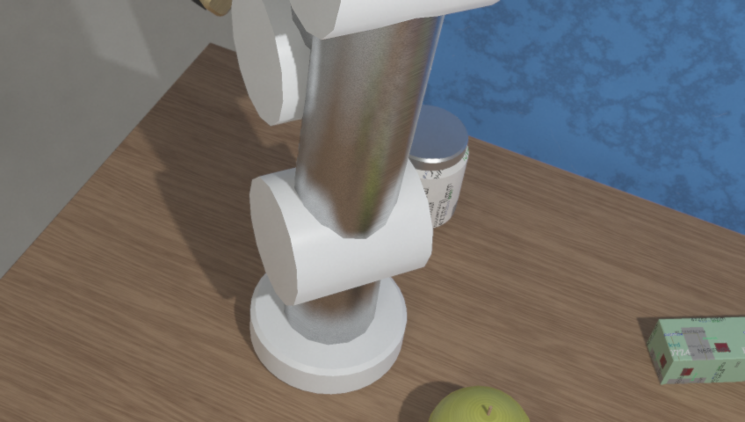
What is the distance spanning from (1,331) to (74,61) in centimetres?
126.2

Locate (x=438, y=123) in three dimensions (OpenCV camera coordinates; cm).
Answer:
(6.1, -8.1, 96.3)

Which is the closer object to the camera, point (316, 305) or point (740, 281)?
point (316, 305)

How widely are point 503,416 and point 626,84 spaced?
1.610ft

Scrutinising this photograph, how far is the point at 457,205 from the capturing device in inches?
40.48

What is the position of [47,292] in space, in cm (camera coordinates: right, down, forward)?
(-28.4, 7.1, 90.8)

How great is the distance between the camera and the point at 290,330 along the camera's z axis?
86.5 centimetres

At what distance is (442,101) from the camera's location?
1.255 m

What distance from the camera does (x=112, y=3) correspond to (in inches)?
85.61

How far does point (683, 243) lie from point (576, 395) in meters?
0.225

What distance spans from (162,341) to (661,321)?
43.1 cm

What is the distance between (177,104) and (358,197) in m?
0.426

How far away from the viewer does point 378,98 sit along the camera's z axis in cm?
64.1

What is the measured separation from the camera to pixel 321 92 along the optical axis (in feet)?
2.150

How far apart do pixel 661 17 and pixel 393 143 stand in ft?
1.627

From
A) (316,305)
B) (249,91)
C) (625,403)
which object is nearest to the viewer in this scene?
(249,91)

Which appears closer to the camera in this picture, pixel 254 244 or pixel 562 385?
pixel 562 385

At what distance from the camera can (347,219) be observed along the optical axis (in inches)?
29.02

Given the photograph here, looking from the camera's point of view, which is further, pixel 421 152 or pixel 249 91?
pixel 421 152

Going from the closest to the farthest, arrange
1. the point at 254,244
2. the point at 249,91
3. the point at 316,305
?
1. the point at 249,91
2. the point at 316,305
3. the point at 254,244

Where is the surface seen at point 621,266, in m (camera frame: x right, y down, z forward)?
(0.238, 0.053, 0.996)

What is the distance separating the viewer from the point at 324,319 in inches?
32.86

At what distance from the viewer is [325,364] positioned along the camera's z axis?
84.6 cm
